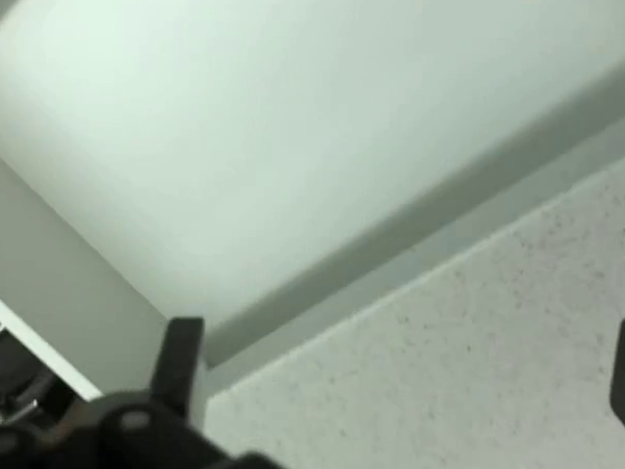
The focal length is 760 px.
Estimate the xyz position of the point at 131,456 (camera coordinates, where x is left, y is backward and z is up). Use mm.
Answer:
(26, -106, -31)

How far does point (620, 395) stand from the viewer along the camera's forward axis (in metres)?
0.161

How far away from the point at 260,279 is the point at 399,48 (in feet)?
0.567

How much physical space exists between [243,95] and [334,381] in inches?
7.34

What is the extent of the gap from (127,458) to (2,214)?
391mm

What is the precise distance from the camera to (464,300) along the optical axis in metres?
0.294

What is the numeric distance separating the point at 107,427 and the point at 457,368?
0.714 feet

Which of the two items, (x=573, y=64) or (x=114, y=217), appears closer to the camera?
(x=573, y=64)

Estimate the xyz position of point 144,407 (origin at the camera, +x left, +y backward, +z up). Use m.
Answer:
(0.026, -0.116, -0.027)

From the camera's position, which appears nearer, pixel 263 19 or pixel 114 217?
pixel 263 19

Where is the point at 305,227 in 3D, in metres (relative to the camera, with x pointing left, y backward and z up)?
(0.005, -0.469, 0.004)

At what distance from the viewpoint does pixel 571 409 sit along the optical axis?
0.308 m

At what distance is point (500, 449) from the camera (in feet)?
1.062

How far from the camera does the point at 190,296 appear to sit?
511 mm

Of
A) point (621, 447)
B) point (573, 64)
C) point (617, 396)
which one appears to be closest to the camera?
point (617, 396)

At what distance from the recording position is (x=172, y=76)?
43.6cm

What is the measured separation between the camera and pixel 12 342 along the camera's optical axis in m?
0.777

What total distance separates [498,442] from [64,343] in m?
0.251

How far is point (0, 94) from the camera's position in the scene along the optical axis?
0.462 metres

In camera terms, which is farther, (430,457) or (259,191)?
(259,191)

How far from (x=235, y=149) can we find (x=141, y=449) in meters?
0.355

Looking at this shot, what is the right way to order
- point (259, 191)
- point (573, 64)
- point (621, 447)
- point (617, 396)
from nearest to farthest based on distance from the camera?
1. point (617, 396)
2. point (621, 447)
3. point (573, 64)
4. point (259, 191)

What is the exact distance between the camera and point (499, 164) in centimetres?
43.0
